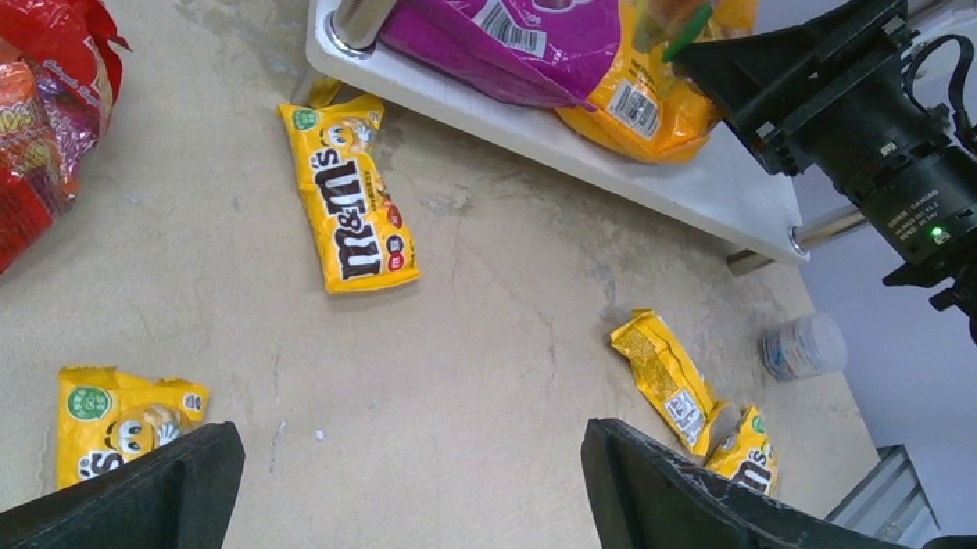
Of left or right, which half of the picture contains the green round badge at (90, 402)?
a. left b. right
a
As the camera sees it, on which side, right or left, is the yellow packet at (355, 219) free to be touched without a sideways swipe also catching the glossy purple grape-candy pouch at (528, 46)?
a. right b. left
b
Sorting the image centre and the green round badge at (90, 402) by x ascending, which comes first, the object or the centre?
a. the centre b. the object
b
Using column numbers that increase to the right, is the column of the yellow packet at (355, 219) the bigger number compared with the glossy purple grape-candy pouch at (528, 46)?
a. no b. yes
a
